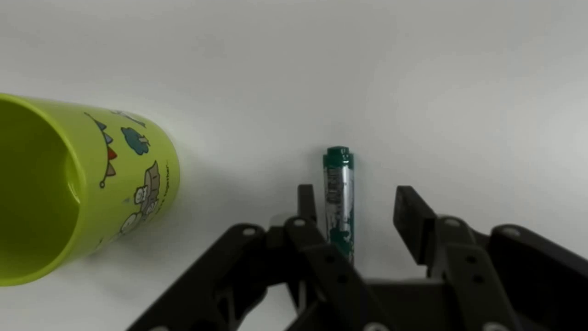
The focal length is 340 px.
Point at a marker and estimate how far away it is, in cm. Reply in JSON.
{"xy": [339, 197], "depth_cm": 21.3}
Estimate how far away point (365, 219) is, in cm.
22.9
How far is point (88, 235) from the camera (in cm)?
15.4
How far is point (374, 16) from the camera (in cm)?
21.4
